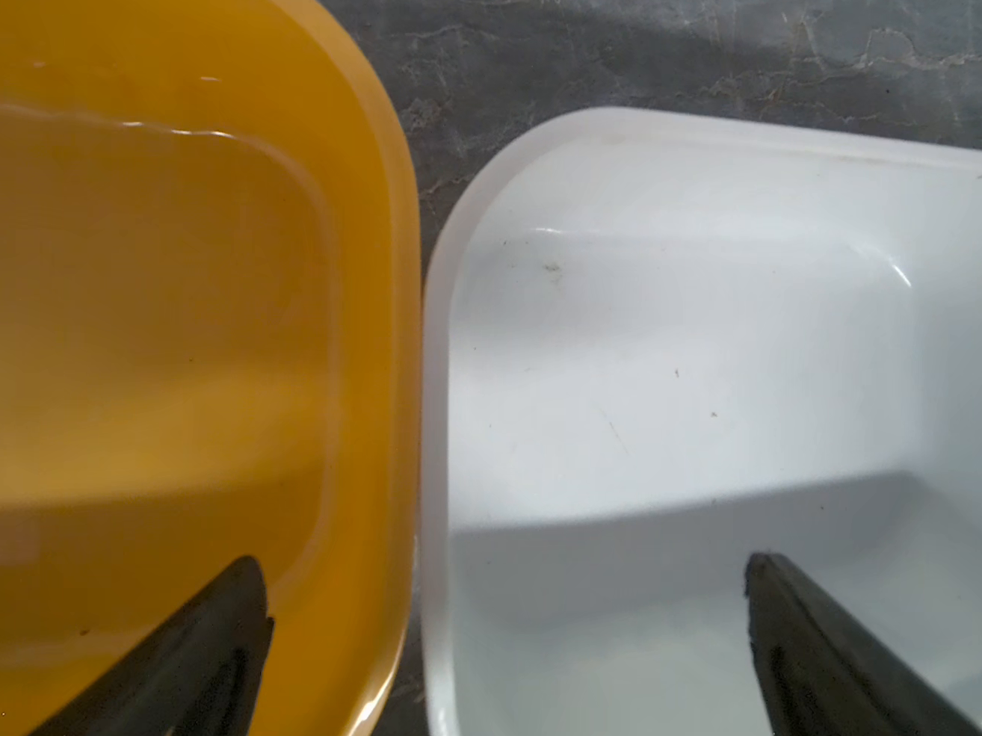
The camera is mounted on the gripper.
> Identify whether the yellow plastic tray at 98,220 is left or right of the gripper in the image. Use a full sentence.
With the gripper as reference, the yellow plastic tray at 98,220 sits to the left.
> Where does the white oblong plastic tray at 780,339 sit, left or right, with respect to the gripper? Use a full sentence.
With respect to the fingers, the white oblong plastic tray at 780,339 is located on the right.
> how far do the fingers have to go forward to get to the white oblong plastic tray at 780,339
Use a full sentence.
To be level with the white oblong plastic tray at 780,339, the gripper must still advance 11.6 centimetres.
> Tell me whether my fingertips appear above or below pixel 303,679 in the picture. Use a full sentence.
The fingertips appear above pixel 303,679 in the picture.
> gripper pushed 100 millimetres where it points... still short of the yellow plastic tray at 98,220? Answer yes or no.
no
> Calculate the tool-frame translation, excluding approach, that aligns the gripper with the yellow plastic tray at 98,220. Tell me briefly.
It's 10.8 centimetres to the left and 4.6 centimetres up.
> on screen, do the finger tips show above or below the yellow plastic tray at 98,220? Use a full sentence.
The finger tips appear below the yellow plastic tray at 98,220 in the picture.
